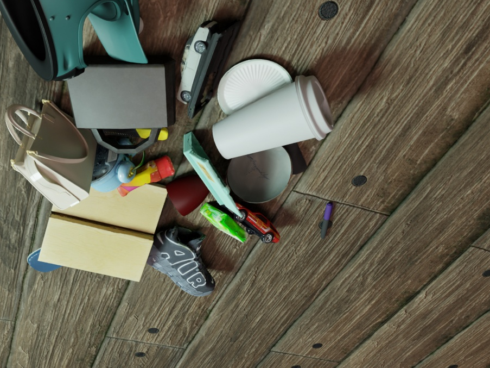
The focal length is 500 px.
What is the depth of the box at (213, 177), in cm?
109.8
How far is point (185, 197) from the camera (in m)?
1.131
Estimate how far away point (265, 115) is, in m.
0.929
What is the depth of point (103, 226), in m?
1.151
